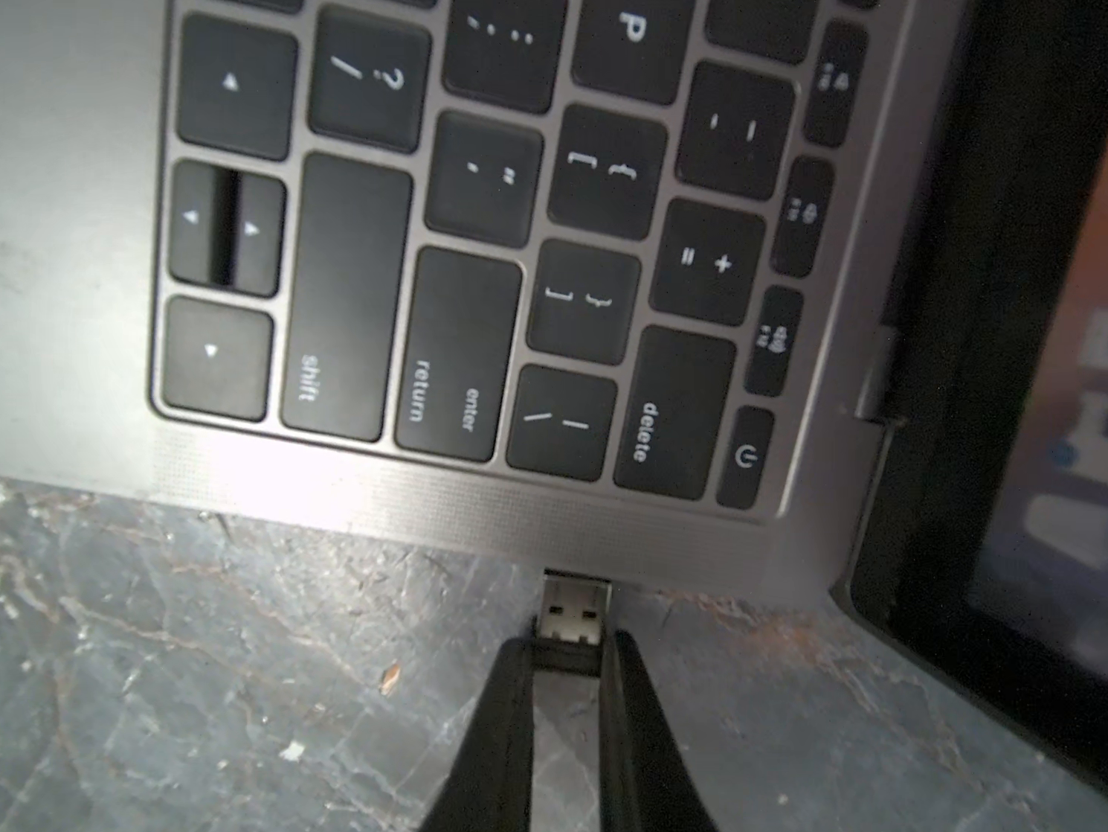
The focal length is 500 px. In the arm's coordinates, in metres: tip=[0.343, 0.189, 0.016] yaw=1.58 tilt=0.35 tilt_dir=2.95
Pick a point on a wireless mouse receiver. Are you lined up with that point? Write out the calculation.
Wireless mouse receiver: pixel (574, 615)
Where the gripper would land: (567, 678)
Offset right in the picture ≈ 0.002 m
Offset up in the picture ≈ 0.011 m
Picture right, in the arm's axes = (cos(yaw), sin(yaw)) = (cos(1.58), sin(1.58)) = (-0.009, 1.000)
Picture up, in the arm's axes = (-sin(yaw), cos(yaw)) = (-1.000, -0.009)
Move = offset right · picture right + offset up · picture up = 0.002 · (-0.009, 1.000) + 0.011 · (-1.000, -0.009) = (-0.011, 0.002) m
Target = tip + move = (0.343, 0.189) + (-0.011, 0.002) = (0.332, 0.191) m
Distance to move = √((-0.011)² + 0.002²) = 0.011 m
Lined up (within 0.02 m)? 0.011 < 0.02, so yes
